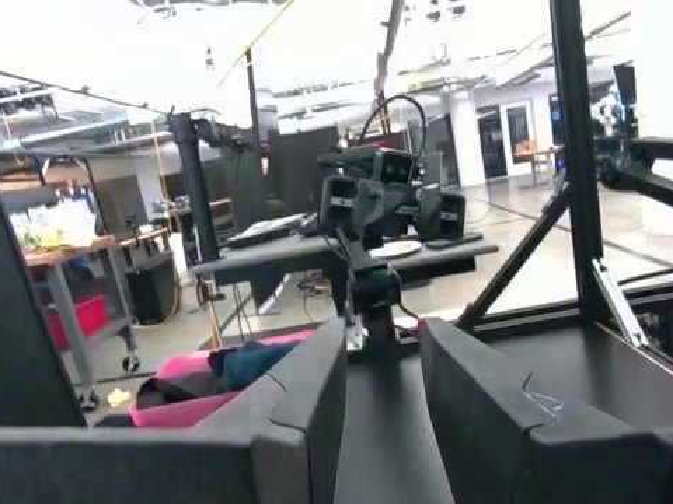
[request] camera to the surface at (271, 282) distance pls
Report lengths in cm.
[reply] roughly 124 cm
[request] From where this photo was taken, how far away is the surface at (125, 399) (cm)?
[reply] roughly 289 cm
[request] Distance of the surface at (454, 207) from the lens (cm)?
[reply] roughly 60 cm
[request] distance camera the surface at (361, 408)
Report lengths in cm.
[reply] roughly 62 cm
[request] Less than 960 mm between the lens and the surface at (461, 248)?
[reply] no
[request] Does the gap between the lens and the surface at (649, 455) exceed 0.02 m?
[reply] yes
